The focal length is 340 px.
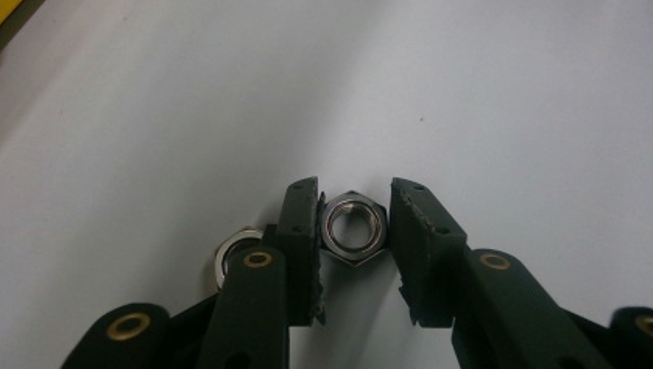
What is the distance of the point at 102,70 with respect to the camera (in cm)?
12.8

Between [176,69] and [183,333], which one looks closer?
[183,333]

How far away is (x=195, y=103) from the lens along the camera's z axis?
12.4cm

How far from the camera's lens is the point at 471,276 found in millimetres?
65

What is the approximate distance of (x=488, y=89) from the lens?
0.130 metres

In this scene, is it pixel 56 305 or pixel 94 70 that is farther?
pixel 94 70

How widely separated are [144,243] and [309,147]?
0.063 meters

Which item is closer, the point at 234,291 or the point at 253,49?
the point at 234,291

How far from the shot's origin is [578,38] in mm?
140

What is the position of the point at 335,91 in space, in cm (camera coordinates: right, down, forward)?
(0.3, -3.5, 12.8)

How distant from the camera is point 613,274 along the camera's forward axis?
0.109 metres

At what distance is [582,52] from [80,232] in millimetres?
200

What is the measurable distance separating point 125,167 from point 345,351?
0.094 meters

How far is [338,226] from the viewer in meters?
0.097

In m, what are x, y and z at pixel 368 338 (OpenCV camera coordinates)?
(0.012, 0.046, 0.100)

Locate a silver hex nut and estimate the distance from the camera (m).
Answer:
(352, 231), 0.096 m

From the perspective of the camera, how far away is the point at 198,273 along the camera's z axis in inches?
4.13

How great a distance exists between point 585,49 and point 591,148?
46 mm
